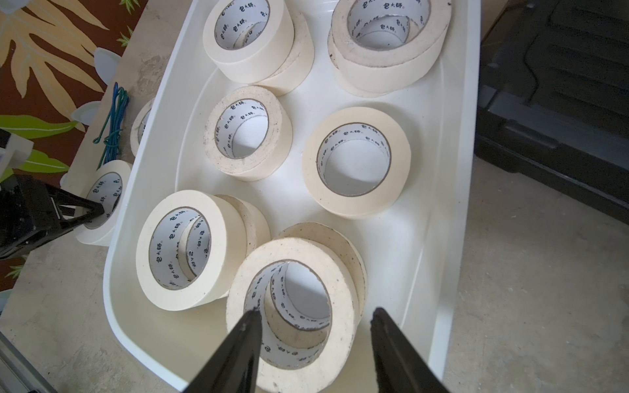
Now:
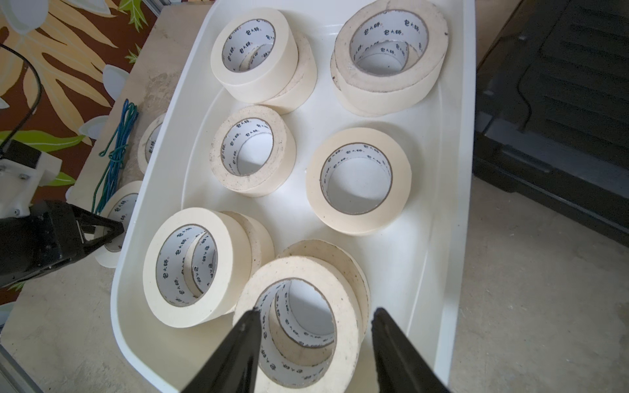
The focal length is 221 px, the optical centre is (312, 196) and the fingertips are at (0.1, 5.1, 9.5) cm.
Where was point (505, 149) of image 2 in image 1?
[510, 125]
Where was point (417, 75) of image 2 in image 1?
[418, 49]
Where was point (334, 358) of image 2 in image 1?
[329, 340]
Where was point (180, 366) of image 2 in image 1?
[176, 350]
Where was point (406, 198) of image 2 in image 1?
[405, 180]
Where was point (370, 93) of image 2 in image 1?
[369, 69]
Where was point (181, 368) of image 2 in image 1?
[177, 352]
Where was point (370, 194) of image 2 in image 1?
[368, 176]
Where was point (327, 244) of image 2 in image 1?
[323, 227]
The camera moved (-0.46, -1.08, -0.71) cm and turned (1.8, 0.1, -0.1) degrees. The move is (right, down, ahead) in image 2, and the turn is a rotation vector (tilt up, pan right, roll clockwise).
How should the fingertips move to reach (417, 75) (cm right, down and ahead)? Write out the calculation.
Match in image 1: (418, 49)
Lens distortion: small
With the camera's turn undone = (418, 49) rotated by (-1.8, -0.1, 0.1) degrees = (416, 59)
Disparity in y = 59 - 75 = -16 px
Pixels from centre = 59 - 196 = -137 px
Depth = (focal length * move down - pixels from centre * move ahead) / disparity = (221 * (-1.08) - (-137) * (-0.71)) / (-16) = (-238.68 - 97.27) / (-16) = -335.95 / (-16) = 21.0 cm
Right of the camera ≈ 9.9 cm
Down from the camera ≈ -10.7 cm
Offset = (right, down, depth) - fingertips = (9.9, -10.7, 21.0) - (0.1, 5.1, 9.5) = (9.8, -15.8, 11.5) cm
If I closed now, would that point be between the fingertips? no
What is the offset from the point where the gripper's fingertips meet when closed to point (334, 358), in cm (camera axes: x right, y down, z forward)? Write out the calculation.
Match in image 1: (329, 340)
Lens distortion: small
With the camera's turn undone = (329, 340) rotated by (-1.8, -0.1, 0.1) degrees = (329, 350)
Disparity in y = 350 - 358 = -8 px, too small to triangulate
Depth ≈ 17.9 cm
Right of the camera ≈ 1.7 cm
Down from the camera ≈ 12.3 cm
Offset = (right, down, depth) - fingertips = (1.7, 12.3, 17.9) - (0.1, 5.1, 9.5) = (1.6, 7.2, 8.4) cm
If I closed now, would that point be between the fingertips? no
